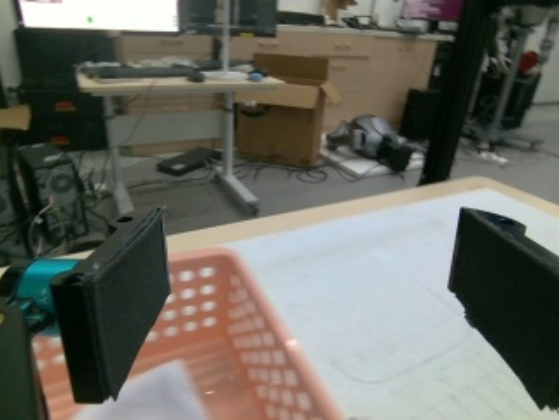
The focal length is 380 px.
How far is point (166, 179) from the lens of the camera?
2186mm

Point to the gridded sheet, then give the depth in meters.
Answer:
(411, 270), 0.425 meters

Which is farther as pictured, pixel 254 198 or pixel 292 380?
pixel 254 198

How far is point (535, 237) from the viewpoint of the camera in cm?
51.4

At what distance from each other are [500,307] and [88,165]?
2485 mm

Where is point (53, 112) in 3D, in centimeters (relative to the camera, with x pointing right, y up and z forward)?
(-140.4, 60.2, 231.3)

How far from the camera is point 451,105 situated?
1370 mm

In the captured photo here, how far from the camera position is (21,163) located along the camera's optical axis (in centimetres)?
147.1

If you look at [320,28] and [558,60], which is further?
[558,60]

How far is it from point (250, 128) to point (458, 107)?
136.7 cm

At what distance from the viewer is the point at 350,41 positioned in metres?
2.815

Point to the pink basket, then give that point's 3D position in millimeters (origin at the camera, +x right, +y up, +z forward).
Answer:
(252,335), at (-18, -84, 256)

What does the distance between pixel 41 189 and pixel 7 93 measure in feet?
4.558

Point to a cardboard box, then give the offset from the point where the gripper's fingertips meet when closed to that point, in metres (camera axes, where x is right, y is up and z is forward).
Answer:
(287,114), offset (0.040, 0.596, 2.231)

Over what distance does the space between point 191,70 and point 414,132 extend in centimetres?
217.1

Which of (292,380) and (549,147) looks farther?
(549,147)

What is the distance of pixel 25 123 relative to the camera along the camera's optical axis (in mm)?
2092

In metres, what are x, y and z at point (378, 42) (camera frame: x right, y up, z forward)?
(0.764, 1.296, 2.946)

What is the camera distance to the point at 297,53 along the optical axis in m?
2.633

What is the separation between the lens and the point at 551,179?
259.0 cm

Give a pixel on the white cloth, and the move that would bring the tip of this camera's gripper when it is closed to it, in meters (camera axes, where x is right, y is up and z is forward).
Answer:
(156, 394), offset (-0.084, -0.106, 0.118)
